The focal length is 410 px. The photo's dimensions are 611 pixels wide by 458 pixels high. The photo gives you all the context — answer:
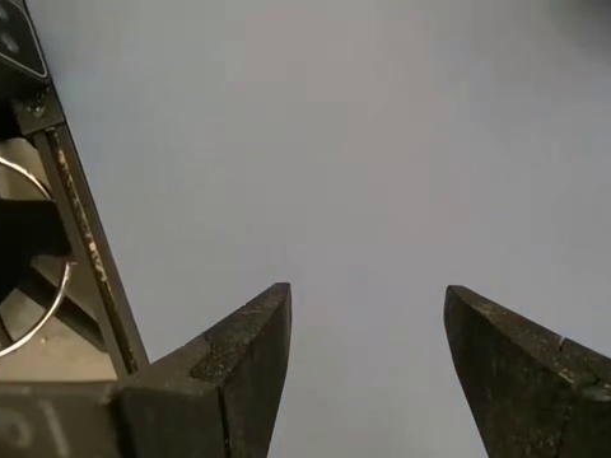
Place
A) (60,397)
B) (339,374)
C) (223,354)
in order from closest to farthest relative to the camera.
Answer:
(60,397) < (223,354) < (339,374)

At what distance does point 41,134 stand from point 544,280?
11.53 inches

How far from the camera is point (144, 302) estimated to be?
0.226m

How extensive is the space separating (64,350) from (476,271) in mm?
986

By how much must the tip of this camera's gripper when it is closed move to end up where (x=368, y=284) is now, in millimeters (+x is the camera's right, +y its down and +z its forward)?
(17, 11, 114)

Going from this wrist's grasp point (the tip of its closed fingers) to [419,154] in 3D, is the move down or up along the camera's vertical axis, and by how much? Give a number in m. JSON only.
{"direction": "up", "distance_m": 0.061}

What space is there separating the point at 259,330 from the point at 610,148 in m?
0.245

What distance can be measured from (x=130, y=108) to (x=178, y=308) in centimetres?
11.1

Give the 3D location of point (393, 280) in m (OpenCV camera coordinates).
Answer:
(0.048, 0.028, 0.222)

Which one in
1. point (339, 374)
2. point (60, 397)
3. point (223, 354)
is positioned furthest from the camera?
point (339, 374)

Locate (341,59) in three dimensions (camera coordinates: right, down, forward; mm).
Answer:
(21, -95, 229)

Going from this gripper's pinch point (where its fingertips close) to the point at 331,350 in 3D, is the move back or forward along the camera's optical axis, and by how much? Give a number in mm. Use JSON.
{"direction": "forward", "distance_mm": 111}

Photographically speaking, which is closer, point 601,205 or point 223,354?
point 223,354

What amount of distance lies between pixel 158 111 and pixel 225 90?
0.038 m

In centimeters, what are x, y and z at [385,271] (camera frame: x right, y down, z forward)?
(4.4, 2.3, 22.3)

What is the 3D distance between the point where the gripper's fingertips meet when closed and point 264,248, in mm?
122

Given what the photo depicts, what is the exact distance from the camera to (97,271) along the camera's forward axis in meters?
0.237

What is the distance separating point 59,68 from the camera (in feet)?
0.770

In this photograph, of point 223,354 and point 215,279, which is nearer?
point 223,354

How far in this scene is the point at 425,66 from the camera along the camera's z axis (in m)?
0.228

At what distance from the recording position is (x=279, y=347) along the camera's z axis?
0.093m

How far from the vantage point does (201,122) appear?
0.228 m

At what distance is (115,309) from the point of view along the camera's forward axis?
235 millimetres

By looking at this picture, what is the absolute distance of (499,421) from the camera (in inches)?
3.03

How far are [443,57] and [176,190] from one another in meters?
0.165

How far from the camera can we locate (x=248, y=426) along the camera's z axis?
74mm

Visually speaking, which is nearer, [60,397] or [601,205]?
[60,397]
